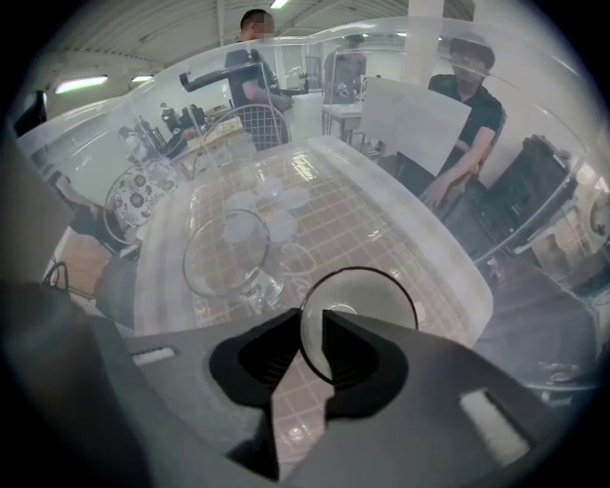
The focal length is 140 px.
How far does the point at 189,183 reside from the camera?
349 millimetres

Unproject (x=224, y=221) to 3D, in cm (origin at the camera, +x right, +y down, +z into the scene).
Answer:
(-17.0, -3.8, 26.8)

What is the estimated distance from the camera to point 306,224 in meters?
0.26

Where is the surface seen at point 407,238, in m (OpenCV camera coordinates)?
(0.180, -0.002, 0.232)

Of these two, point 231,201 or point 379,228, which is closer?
point 379,228

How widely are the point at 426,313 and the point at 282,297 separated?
0.713 feet

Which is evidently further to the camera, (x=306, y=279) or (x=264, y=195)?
(x=264, y=195)

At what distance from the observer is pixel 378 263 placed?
0.21m

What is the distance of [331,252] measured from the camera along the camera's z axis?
0.742ft

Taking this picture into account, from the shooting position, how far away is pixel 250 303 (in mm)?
189

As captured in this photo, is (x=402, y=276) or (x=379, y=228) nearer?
(x=402, y=276)

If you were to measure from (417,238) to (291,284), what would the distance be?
24.0 centimetres

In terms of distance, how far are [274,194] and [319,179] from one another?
0.11 meters

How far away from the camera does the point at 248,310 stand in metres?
0.18

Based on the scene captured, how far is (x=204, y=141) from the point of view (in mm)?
276

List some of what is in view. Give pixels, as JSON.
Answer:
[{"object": "cup", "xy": [367, 299]}]

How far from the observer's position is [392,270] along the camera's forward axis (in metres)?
0.20

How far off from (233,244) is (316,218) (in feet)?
0.52
